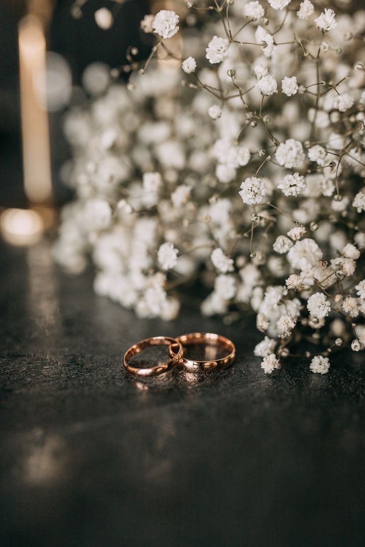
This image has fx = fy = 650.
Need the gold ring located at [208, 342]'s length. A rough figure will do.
1 in
